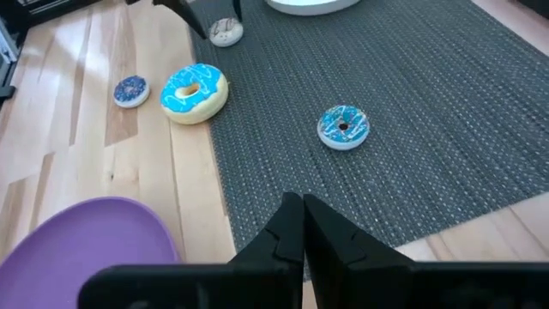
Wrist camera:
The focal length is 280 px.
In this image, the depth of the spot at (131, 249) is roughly 257mm.
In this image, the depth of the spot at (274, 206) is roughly 256mm.
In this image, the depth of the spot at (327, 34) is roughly 366mm.
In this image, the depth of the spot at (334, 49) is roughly 349mm.
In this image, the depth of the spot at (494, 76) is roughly 281mm.
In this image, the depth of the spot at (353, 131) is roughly 262mm.
